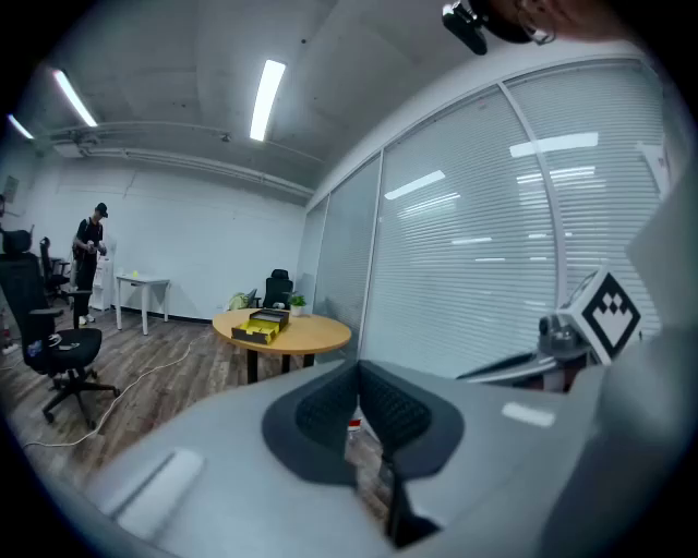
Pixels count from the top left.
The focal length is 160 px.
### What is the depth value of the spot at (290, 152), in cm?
around 253.4cm

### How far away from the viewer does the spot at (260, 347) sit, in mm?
around 677mm

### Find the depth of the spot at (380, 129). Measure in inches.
around 54.1in

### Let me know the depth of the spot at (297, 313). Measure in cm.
around 144.4cm

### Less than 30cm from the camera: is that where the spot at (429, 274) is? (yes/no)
no

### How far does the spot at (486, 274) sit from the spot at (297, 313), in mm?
around 1418mm

